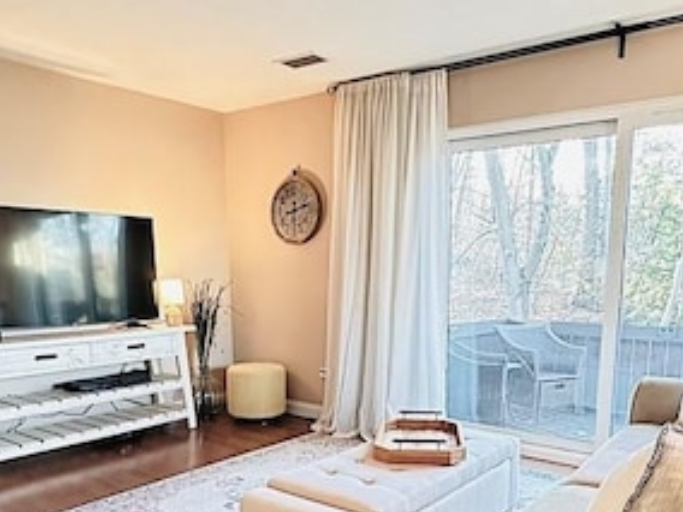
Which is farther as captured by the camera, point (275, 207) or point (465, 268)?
point (275, 207)

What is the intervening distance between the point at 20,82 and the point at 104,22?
105 centimetres

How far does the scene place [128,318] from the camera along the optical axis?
178 inches

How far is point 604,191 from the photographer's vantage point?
360 centimetres

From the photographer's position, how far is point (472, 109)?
4.08 meters

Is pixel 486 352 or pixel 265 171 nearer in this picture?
pixel 486 352

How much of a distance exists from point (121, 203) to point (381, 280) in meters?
1.97

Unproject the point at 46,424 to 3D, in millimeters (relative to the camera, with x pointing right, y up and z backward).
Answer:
(-1956, -1156, -4100)

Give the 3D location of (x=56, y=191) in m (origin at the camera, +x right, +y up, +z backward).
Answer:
(-1.86, 0.37, -4.35)

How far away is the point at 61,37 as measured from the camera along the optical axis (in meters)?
3.78

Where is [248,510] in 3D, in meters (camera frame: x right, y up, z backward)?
(-0.31, -0.87, -1.98)

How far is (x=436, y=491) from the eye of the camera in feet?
6.70

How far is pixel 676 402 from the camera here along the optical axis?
2707mm

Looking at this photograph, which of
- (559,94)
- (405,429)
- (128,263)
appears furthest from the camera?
(128,263)

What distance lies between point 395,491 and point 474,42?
2.70 m

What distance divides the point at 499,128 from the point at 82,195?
2810 millimetres

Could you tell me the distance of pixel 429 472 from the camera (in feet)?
7.05

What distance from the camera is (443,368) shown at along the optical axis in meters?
4.07

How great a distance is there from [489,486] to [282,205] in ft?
10.5

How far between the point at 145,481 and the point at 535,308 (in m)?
2.56

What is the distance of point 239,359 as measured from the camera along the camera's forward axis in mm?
5408

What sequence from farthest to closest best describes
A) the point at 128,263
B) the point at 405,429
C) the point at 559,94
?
the point at 128,263 > the point at 559,94 > the point at 405,429

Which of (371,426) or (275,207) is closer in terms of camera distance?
(371,426)
